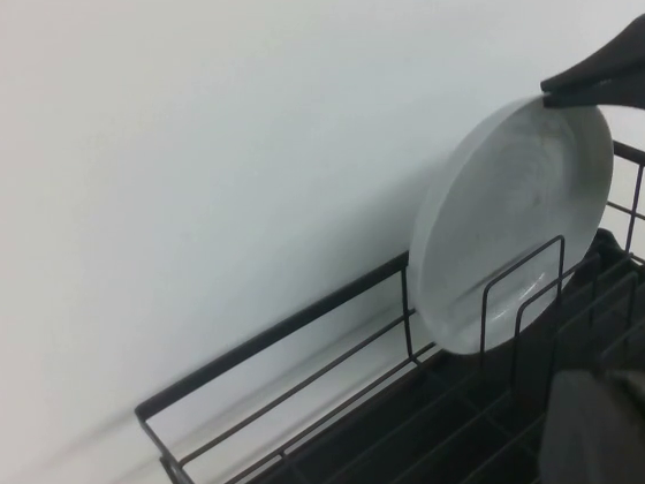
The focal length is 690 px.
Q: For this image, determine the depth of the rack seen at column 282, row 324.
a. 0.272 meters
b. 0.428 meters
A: b
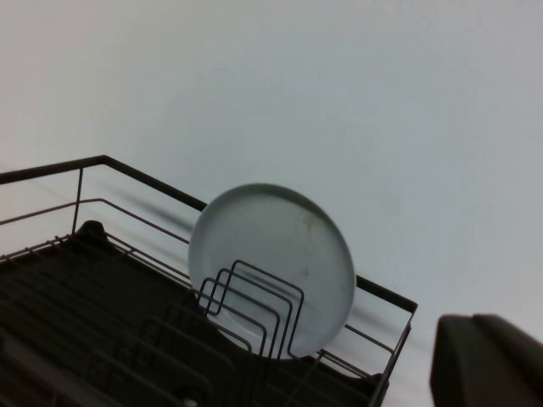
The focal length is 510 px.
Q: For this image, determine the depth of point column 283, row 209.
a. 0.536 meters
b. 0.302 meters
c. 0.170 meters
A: a
